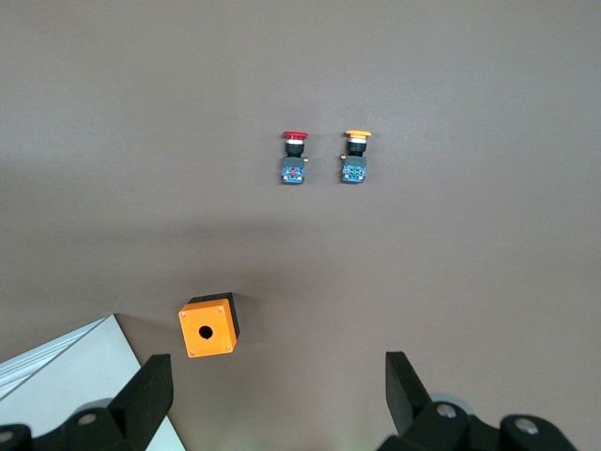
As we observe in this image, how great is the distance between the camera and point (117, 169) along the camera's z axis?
1.900 ft

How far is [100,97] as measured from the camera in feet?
1.839

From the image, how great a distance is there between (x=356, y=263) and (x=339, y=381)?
0.214m

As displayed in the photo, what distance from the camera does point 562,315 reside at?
599 mm

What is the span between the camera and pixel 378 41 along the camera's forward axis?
0.536 m

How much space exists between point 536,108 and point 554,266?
253 millimetres

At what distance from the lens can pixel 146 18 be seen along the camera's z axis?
53.9 centimetres

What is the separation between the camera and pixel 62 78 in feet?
1.827

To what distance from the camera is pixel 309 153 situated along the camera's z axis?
56.6 centimetres

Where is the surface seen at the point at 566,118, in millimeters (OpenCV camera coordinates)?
(401, -164, 547)

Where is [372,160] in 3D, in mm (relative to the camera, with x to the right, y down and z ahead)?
(108, -104, 566)

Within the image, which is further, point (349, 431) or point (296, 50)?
point (349, 431)

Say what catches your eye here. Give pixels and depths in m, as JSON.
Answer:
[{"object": "red-capped button", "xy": [293, 154], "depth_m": 0.547}, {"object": "yellow-capped button", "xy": [356, 154], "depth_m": 0.546}]

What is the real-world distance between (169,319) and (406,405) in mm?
574

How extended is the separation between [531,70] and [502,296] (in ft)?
1.158

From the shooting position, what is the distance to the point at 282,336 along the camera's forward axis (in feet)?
2.031

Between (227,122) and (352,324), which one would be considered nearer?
(227,122)
